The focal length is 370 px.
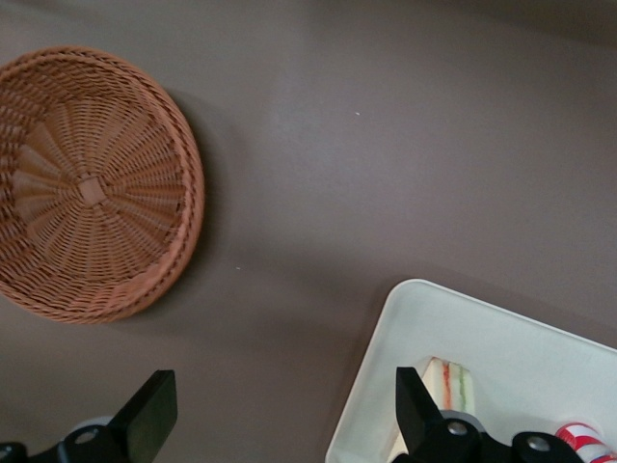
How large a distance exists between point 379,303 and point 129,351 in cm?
31.4

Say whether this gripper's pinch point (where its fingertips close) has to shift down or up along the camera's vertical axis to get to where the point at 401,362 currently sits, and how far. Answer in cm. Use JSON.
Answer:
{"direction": "down", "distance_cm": 9.0}

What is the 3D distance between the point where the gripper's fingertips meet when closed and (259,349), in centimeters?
29.8

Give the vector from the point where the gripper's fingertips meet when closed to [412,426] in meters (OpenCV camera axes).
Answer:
(0.045, 0.010, -0.042)

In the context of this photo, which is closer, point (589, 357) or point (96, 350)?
point (589, 357)

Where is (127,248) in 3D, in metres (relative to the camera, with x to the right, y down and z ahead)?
(-0.216, 0.013, 0.439)

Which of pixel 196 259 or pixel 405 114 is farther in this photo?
pixel 196 259

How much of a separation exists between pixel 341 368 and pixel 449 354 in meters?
0.12

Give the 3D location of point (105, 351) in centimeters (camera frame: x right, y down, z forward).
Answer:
(-25.9, 14.4, 46.8)

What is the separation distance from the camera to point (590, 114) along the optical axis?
387 mm

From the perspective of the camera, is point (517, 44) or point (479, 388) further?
point (479, 388)

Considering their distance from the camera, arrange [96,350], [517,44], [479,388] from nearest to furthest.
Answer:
[517,44]
[479,388]
[96,350]

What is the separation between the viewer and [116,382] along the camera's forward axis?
0.47 m

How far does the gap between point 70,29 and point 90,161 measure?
15.8cm

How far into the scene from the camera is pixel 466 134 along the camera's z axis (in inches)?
15.78

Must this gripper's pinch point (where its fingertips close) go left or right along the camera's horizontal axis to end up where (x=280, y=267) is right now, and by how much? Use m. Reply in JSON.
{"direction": "left", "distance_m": 0.024}

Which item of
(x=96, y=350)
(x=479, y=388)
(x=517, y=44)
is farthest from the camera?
(x=96, y=350)

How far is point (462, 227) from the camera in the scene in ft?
1.34

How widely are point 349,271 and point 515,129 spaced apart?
9.20 inches

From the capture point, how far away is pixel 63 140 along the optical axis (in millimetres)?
434

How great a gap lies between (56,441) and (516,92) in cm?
69.7

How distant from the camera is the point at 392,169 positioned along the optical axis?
0.41 meters

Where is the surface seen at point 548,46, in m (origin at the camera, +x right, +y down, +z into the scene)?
(0.245, -0.197, 0.385)

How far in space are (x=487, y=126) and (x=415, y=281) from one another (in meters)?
0.18

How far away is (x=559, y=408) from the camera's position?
1.353ft

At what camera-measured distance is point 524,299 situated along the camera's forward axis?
16.11 inches

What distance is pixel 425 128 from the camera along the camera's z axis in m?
0.41
